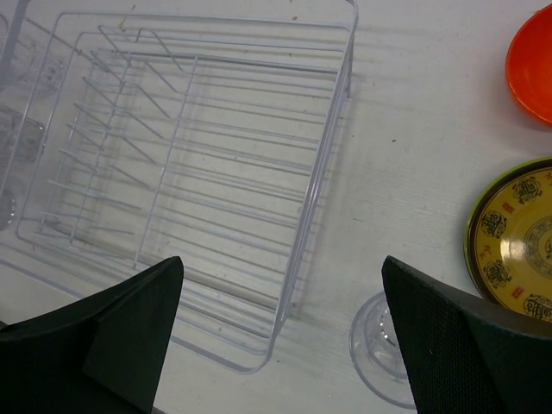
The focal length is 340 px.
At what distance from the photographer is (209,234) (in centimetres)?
40.0

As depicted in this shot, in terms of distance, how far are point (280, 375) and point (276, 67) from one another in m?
0.345

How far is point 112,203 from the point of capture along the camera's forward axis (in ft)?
1.479

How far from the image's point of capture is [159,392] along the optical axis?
394mm

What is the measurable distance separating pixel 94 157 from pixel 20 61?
250 millimetres

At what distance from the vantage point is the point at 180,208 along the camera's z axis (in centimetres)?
41.7

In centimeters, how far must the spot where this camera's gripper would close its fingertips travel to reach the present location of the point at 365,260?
21.2

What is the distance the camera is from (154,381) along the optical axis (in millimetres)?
118

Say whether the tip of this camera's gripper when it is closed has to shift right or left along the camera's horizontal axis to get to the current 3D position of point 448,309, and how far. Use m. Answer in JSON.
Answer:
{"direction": "right", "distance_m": 0.045}

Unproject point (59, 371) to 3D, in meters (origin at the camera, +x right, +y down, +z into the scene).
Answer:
(-0.046, 0.033, 0.069)

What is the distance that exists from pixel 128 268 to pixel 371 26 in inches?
16.08

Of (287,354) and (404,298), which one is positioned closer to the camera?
(404,298)

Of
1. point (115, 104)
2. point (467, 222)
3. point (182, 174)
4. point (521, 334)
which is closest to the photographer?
point (521, 334)

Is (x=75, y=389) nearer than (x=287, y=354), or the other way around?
(x=75, y=389)

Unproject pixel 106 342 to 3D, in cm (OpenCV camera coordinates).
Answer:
(-4.5, 3.4, 8.6)

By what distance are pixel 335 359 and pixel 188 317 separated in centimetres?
17.3

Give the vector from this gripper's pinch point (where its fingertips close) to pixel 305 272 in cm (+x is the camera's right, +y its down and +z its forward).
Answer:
(2.6, 4.6, 21.0)

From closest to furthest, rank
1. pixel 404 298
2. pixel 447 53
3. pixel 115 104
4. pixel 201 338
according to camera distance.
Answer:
1. pixel 404 298
2. pixel 447 53
3. pixel 201 338
4. pixel 115 104

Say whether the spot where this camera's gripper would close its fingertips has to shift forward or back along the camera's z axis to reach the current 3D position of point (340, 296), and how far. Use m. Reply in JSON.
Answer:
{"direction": "forward", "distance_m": 0.195}

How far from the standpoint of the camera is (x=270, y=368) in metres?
0.358

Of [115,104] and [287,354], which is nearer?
[287,354]

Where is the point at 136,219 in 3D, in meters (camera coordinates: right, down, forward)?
(-0.188, 0.009, 0.435)

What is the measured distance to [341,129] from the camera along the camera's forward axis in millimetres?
367

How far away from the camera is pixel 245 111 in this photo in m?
0.406

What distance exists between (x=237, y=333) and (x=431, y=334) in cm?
30.6

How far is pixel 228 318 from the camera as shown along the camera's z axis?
37.9 cm

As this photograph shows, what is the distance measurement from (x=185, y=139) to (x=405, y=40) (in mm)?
279
